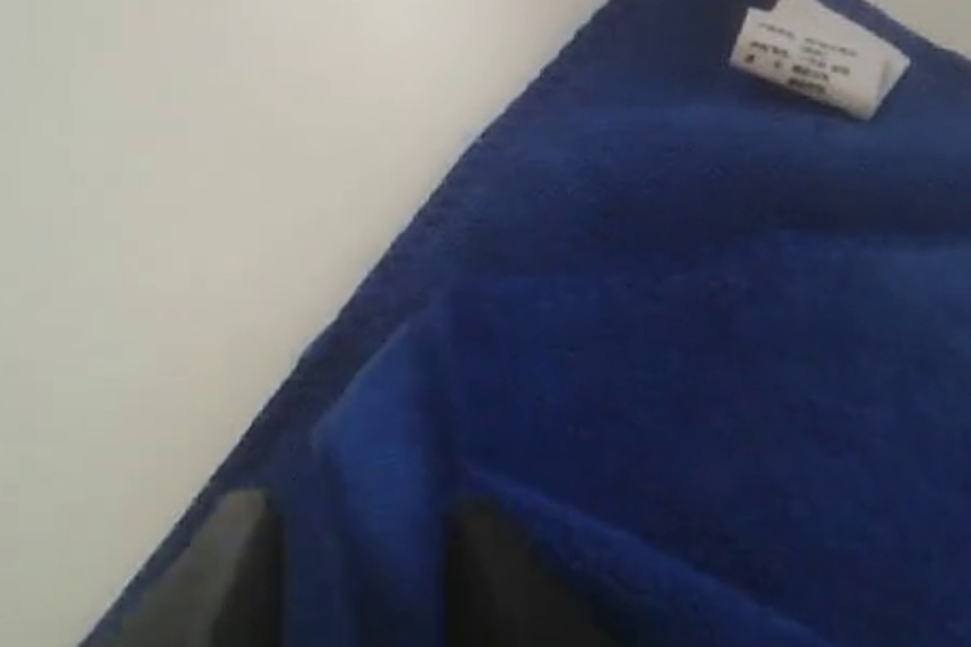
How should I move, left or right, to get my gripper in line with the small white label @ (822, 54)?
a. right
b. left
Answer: a
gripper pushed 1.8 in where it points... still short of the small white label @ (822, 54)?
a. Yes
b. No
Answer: a
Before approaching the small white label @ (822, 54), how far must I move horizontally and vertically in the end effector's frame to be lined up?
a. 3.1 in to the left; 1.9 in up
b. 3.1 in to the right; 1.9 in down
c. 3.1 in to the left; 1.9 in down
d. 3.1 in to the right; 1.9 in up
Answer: d
